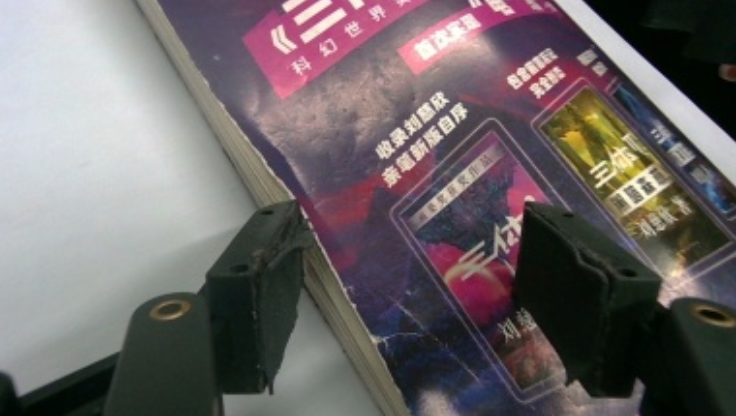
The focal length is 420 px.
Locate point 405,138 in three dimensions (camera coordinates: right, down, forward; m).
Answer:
(0.012, -0.023, 0.136)

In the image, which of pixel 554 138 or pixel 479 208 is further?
pixel 554 138

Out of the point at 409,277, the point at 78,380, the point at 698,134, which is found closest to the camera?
the point at 78,380

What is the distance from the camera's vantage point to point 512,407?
10.4 centimetres

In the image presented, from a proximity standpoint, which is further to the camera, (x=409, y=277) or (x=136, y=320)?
(x=409, y=277)

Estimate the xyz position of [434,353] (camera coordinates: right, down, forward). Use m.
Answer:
(0.019, 0.041, 0.117)

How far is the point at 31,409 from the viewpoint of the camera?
0.058m

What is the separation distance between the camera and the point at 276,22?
15.5 cm

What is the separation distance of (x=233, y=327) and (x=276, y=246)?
19mm

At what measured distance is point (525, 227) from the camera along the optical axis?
4.11 inches

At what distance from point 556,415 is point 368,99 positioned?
0.106 m

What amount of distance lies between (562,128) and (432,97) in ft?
0.166

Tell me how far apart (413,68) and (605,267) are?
0.102 m

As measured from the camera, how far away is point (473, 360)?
0.110 m

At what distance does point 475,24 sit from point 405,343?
0.125 metres

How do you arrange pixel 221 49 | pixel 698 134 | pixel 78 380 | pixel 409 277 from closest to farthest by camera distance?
pixel 78 380 → pixel 409 277 → pixel 221 49 → pixel 698 134

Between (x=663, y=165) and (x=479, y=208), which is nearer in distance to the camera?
(x=479, y=208)

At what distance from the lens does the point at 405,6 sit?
0.163m

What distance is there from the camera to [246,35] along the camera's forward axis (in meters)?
0.150

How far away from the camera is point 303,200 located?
0.394ft

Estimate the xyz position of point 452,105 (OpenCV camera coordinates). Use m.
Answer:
(0.029, -0.036, 0.146)

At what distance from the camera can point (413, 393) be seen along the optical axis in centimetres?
12.0
